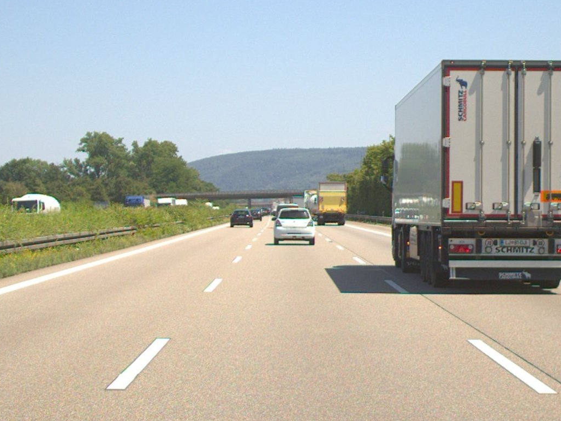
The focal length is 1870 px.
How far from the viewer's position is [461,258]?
111 ft

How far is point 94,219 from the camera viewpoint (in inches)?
2318

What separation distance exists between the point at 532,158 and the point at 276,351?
41.8 feet

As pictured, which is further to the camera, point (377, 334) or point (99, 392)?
point (377, 334)

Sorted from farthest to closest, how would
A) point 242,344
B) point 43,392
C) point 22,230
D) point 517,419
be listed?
point 22,230, point 242,344, point 43,392, point 517,419

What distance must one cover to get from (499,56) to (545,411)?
58.8 ft

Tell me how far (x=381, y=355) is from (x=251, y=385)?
11.5 ft

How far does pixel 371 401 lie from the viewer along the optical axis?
1454 cm

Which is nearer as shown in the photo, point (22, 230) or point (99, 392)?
point (99, 392)

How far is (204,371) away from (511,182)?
15.0m

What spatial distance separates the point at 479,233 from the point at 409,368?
644 inches

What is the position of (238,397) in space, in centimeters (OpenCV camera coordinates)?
(-33, 147, 1475)

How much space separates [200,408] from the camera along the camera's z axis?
46.1 feet

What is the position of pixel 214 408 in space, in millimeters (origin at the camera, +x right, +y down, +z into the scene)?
(-496, 1478, 14106)

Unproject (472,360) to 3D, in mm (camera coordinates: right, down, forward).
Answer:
(1918, 1484, 18598)

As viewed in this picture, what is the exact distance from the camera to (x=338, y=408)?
14.0 m

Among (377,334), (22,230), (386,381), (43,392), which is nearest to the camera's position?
(43,392)

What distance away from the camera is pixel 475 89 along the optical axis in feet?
111

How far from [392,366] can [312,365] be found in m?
0.77

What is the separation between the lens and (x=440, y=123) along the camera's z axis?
37.1m

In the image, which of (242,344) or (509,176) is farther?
(509,176)

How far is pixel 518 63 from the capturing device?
31359 mm

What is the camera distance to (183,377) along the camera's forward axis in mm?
16568
